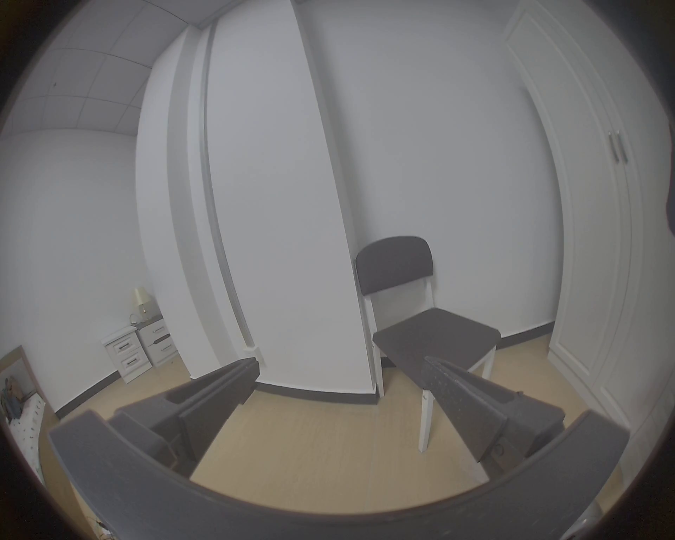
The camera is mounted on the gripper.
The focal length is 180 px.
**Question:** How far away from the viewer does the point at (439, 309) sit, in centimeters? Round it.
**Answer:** approximately 78 cm

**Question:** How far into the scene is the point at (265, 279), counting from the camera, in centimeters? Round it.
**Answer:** approximately 79 cm

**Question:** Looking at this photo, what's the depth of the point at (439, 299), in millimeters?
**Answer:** approximately 905 mm

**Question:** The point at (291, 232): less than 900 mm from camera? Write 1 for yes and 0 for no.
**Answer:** 1

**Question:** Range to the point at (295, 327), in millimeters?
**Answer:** approximately 811 mm

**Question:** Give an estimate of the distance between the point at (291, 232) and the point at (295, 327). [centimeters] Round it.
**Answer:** approximately 43 cm

